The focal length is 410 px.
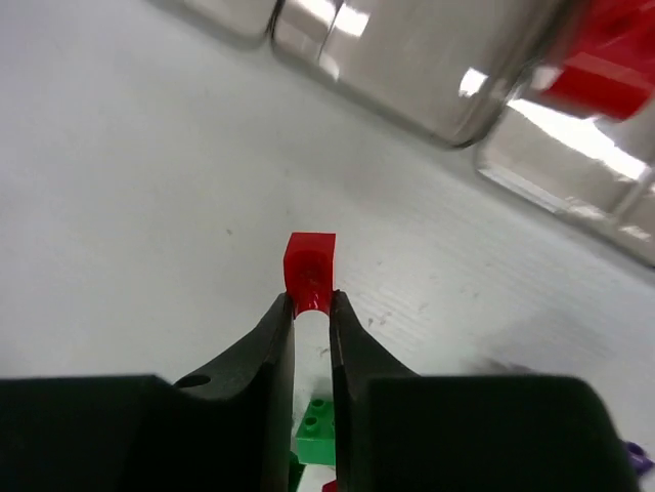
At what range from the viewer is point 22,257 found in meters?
0.273

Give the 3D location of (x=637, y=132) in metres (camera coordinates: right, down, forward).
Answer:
(0.134, -0.050, 0.174)

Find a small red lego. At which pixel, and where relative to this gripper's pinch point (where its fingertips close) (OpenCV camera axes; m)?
[309, 269], offset (-0.001, -0.013, -0.016)

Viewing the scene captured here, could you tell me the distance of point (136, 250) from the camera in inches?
9.86

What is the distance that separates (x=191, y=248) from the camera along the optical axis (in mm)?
241

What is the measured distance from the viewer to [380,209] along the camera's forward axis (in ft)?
0.687

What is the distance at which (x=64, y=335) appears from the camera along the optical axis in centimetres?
28.6

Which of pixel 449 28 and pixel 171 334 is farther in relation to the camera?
pixel 171 334

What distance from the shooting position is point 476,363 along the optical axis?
0.222 meters

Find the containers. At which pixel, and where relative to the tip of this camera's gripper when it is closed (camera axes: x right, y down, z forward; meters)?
(409, 72), offset (0.042, -0.101, 0.038)

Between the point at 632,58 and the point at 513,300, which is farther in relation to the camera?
the point at 513,300

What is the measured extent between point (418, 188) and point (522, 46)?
0.075m

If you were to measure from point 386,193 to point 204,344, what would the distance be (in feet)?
0.498

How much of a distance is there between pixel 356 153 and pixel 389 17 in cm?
6.2

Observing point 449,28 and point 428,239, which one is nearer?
point 449,28

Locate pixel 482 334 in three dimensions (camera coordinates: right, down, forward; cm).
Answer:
(8.2, 4.6, 21.7)

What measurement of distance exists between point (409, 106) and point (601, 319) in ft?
0.467

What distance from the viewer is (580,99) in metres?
0.143

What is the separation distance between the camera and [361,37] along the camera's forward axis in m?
0.187
